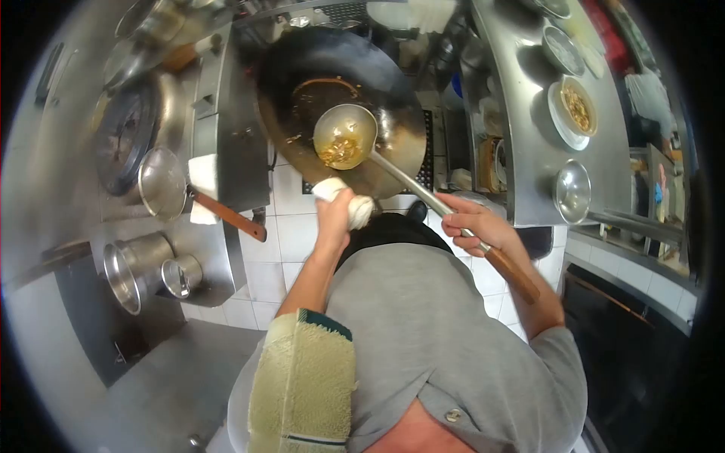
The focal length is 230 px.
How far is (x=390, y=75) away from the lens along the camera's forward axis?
20.83 inches

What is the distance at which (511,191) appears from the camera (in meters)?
0.437

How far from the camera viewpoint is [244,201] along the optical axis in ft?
2.782

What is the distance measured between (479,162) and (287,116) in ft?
2.116

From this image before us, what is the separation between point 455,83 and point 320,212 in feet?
2.736

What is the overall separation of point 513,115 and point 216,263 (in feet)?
2.847

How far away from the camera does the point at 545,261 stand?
0.739 m

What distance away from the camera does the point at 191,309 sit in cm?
171.9

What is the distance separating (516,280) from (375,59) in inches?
24.05

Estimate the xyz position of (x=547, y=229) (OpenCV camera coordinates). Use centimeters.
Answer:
(99.0, 0.5, 85.3)

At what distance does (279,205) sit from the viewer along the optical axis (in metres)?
1.364

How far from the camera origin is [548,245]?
805 millimetres

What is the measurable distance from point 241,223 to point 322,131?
269 mm

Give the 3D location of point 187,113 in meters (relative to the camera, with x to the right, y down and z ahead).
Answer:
(-0.549, -0.388, 0.557)

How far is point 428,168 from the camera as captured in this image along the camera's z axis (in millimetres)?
1241

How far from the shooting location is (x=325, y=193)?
37.0cm

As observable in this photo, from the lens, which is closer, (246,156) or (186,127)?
(186,127)

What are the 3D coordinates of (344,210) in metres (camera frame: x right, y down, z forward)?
(-0.010, -0.029, 0.355)

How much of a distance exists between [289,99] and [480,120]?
0.632 meters
